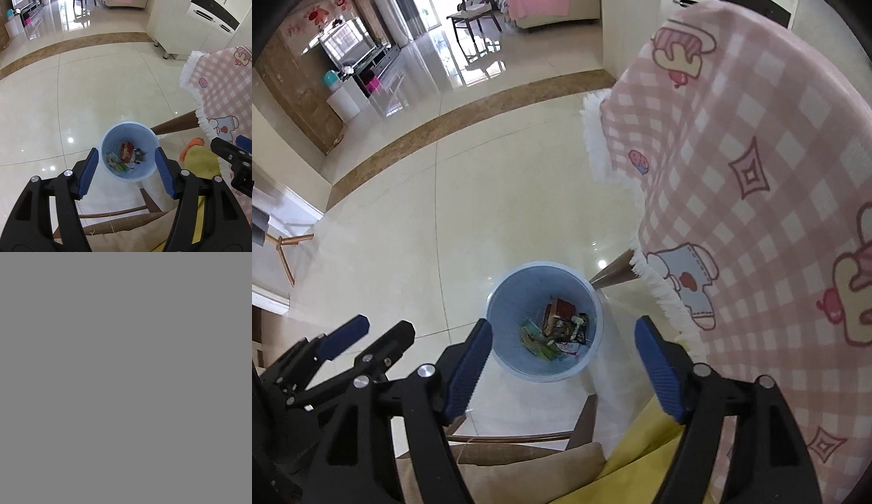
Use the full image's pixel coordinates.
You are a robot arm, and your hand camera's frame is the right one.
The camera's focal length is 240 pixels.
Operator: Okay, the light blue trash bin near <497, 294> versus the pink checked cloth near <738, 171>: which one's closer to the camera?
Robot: the pink checked cloth
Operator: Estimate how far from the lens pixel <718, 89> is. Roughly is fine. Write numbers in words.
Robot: eight centimetres
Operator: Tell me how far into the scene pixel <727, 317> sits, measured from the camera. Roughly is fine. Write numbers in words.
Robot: thirteen centimetres
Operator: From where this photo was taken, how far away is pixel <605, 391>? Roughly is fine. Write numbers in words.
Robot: sixty-one centimetres
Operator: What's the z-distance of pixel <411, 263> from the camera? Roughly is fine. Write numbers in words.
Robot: eighty-two centimetres
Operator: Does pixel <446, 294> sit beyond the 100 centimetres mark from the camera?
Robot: no
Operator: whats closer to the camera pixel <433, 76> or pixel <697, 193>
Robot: pixel <697, 193>
